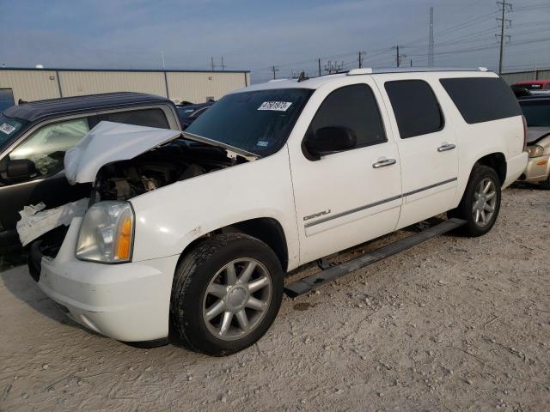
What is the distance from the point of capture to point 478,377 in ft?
8.70

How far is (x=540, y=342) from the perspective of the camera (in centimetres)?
296

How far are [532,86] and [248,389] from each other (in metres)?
23.8

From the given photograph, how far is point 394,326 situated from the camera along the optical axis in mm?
3266

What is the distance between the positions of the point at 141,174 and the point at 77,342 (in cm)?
138

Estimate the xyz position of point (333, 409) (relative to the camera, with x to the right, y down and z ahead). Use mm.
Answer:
(333, 1153, 2459)

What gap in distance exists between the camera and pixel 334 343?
3090mm

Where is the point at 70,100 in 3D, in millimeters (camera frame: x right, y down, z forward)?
(-2496, -1282, 5301)

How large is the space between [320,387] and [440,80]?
11.1 ft

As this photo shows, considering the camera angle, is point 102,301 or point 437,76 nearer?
point 102,301

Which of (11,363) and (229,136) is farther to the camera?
(229,136)

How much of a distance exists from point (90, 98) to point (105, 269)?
3.62 m

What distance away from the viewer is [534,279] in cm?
391

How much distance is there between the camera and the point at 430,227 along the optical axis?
4.61 meters

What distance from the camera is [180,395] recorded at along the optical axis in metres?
2.65

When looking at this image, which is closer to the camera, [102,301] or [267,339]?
[102,301]

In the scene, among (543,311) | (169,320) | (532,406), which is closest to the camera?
(532,406)

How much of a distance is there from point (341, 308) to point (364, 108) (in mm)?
1711

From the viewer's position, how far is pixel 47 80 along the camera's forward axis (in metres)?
30.4

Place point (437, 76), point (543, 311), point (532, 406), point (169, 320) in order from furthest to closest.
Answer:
1. point (437, 76)
2. point (543, 311)
3. point (169, 320)
4. point (532, 406)

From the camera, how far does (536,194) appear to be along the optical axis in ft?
22.8

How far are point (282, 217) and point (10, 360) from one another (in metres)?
2.18

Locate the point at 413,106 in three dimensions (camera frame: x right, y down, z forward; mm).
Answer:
(1314, -948, 4121)
